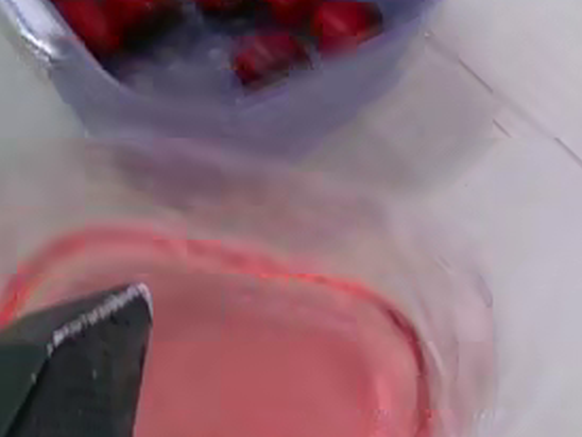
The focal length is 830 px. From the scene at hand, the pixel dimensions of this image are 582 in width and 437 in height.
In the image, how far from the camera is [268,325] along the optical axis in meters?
0.28

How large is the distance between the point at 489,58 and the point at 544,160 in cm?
5.6

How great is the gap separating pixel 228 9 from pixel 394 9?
0.07 metres

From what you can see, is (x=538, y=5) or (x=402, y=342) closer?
(x=402, y=342)

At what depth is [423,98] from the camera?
0.36 meters

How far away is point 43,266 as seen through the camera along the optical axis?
277 mm

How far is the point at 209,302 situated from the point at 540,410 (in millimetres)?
128

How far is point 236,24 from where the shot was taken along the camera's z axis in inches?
13.81

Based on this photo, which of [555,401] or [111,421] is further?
[555,401]

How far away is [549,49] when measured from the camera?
0.39 m

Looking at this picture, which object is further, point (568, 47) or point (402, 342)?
point (568, 47)

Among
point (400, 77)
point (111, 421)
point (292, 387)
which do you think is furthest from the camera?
point (400, 77)

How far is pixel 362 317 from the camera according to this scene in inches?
11.36

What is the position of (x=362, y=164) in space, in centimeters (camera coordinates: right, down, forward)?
(2.9, -2.2, 33.7)

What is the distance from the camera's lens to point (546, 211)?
13.56 inches

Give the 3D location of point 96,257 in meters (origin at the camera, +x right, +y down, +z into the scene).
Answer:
(-0.064, 0.013, 0.280)

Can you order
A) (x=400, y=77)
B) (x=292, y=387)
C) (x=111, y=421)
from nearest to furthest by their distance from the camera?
(x=111, y=421) → (x=292, y=387) → (x=400, y=77)

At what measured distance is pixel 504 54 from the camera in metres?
0.38

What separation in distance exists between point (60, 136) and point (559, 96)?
217 millimetres

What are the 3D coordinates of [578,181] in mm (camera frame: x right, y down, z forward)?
(125, -16, 355)

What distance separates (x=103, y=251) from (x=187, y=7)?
12.1 centimetres

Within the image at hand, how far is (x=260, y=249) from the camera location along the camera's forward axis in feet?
1.02

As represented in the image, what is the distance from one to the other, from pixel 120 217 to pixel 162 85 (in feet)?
0.19
